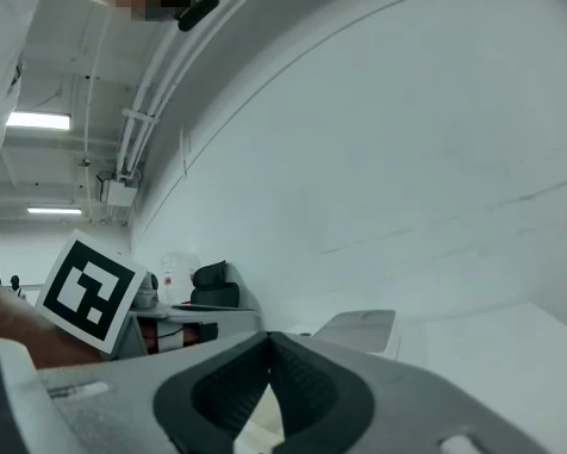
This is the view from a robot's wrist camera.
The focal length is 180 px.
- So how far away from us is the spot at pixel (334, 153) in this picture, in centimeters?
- Approx. 73.8 cm.
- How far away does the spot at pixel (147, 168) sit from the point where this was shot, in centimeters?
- Approx. 269.8 cm.
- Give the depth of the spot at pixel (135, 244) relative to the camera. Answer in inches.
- Approx. 129.6 in.
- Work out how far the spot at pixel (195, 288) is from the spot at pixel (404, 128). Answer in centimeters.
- Approx. 147.3 cm.
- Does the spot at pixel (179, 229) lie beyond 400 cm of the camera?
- No.
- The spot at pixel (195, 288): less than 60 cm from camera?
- No.
